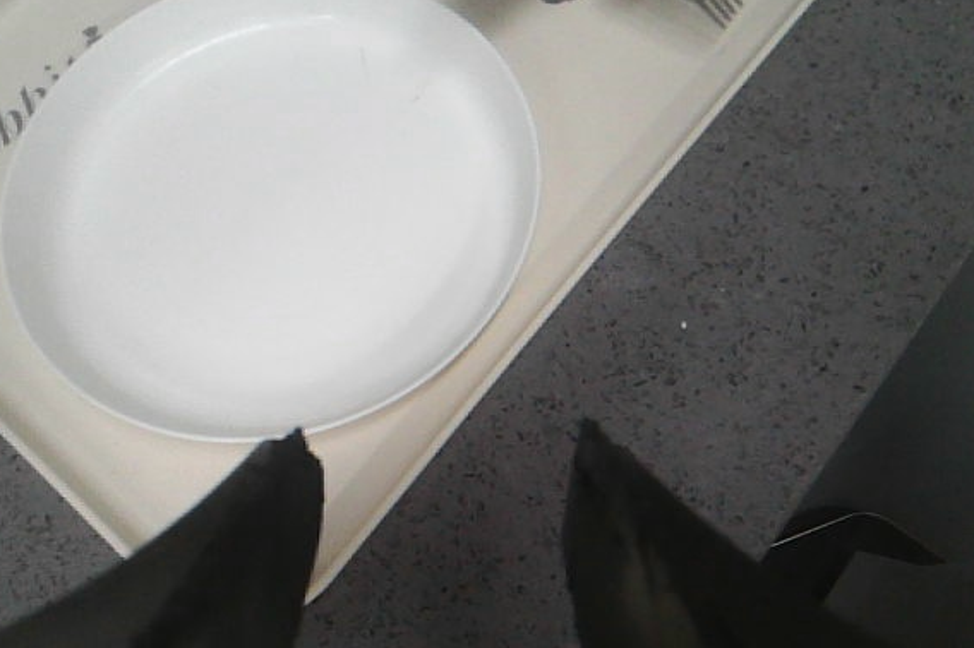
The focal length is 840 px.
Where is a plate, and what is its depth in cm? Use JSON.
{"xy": [271, 196], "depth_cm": 30.5}
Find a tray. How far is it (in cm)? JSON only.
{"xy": [625, 71], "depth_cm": 31.5}
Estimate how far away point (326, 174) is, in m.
0.307
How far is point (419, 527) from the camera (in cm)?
25.6
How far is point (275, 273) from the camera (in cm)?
29.2
